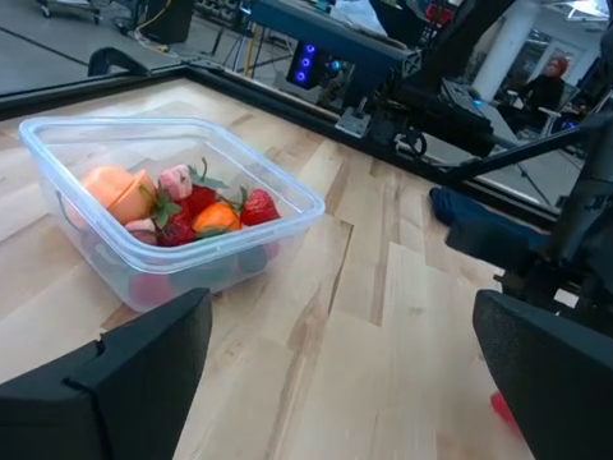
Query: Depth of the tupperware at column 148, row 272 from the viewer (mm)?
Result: 222
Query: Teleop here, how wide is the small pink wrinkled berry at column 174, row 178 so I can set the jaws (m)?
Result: 0.024
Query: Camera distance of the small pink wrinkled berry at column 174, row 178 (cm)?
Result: 32.9
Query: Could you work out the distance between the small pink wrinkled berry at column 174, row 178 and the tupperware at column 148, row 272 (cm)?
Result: 12.7
